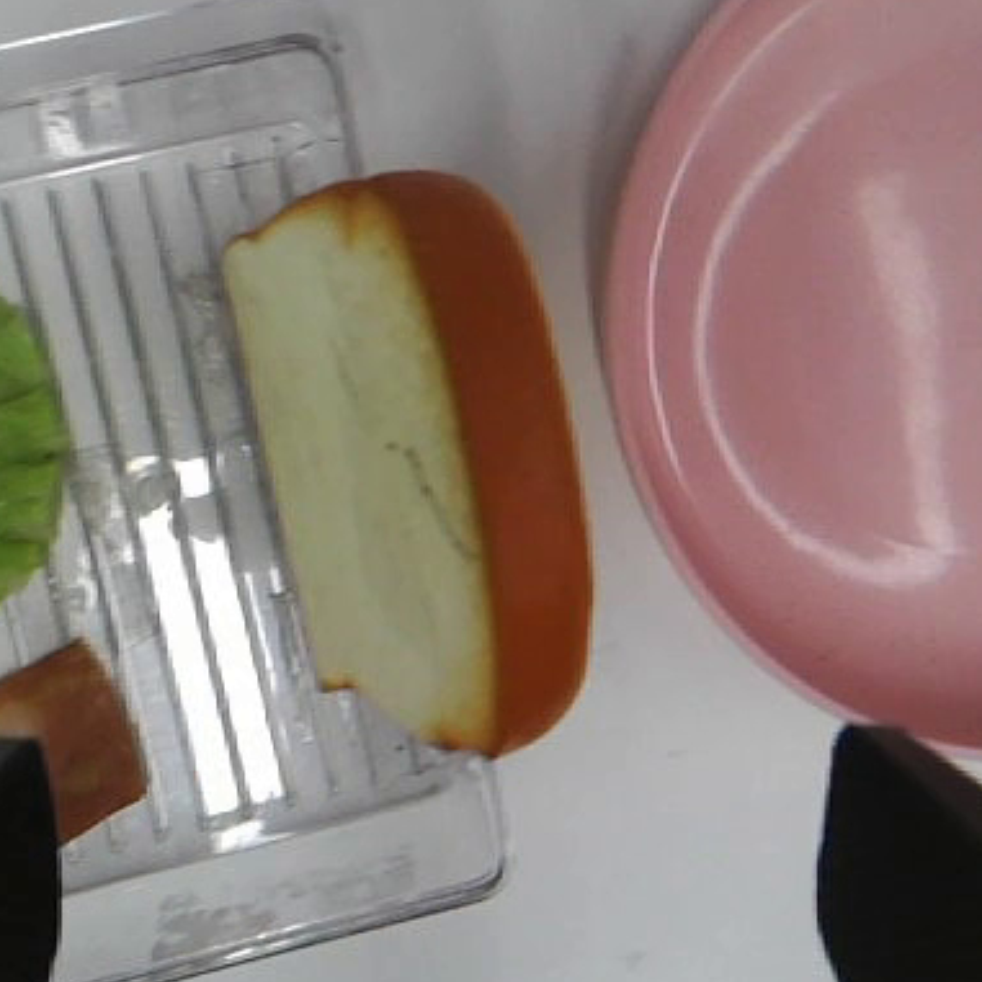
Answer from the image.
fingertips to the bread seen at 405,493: 0.09 meters
